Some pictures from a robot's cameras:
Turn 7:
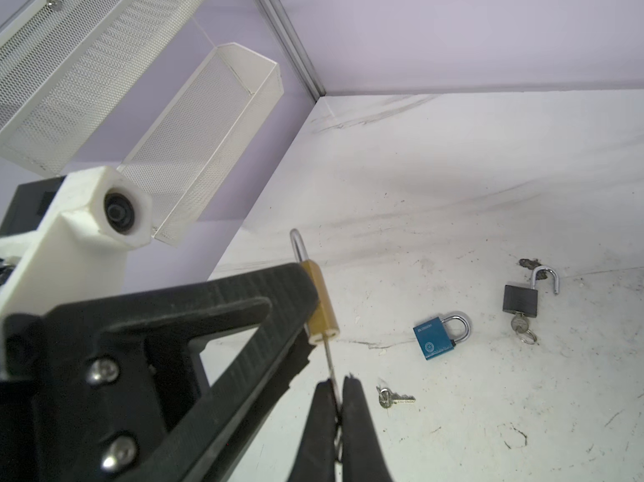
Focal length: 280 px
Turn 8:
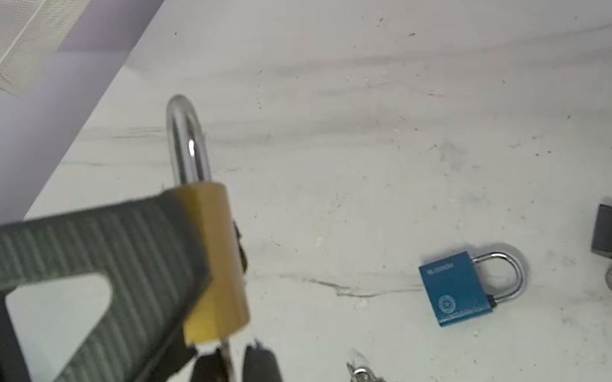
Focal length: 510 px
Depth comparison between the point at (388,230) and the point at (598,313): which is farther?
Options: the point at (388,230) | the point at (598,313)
the point at (388,230)

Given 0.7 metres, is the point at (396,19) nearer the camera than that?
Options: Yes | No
Yes

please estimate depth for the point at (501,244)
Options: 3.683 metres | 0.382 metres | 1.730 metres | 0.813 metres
0.382 metres

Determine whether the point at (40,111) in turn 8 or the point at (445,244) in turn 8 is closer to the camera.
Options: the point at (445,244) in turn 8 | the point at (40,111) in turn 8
the point at (445,244) in turn 8

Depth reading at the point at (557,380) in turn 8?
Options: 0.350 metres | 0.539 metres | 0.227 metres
0.350 metres

